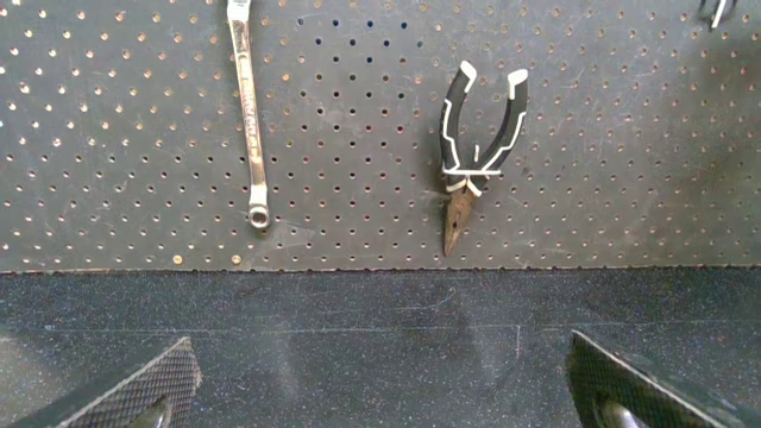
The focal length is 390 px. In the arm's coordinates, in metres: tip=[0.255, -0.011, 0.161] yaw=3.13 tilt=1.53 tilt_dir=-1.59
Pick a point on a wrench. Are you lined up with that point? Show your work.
Wrench: at (246, 108)
Where the gripper would land if it went straight down: below the image
Offset right in the image ≈ -0.112 m
Offset up in the image ≈ 0.225 m
Image right, in the arm's axes = (cos(yaw), sin(yaw)) = (cos(3.13), sin(3.13)) = (-1.000, 0.012)
Image up, in the arm's axes = (-sin(yaw), cos(yaw)) = (-0.012, -1.000)
Move = offset right × image right + offset up × image up = -0.112 × (-1.000, 0.012) + 0.225 × (-0.012, -1.000) = (0.109, -0.226) m
Target = tip + move = (0.255, -0.011) + (0.109, -0.226) = (0.364, -0.237) m
Length of the move = √(0.109² + (-0.226)²) = 0.251 m
Lined up (within 0.02 m)? 0.251 ≥ 0.02, so no
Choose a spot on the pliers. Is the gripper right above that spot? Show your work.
Pliers: at (456, 219)
Where the gripper would land if it went straight down: below the image
Offset right in the image ≈ 0.062 m
Offset up in the image ≈ 0.228 m
Image right, in the arm's axes = (cos(yaw), sin(yaw)) = (cos(3.13), sin(3.13)) = (-1.000, 0.012)
Image up, in the arm's axes = (-sin(yaw), cos(yaw)) = (-0.012, -1.000)
Move = offset right × image right + offset up × image up = 0.062 × (-1.000, 0.012) + 0.228 × (-0.012, -1.000) = (-0.065, -0.227) m
Target = tip + move = (0.255, -0.011) + (-0.065, -0.227) = (0.190, -0.238) m
Length of the move = √((-0.065)² + (-0.227)²) = 0.236 m
Lined up (within 0.02 m)? 0.236 ≥ 0.02, so no
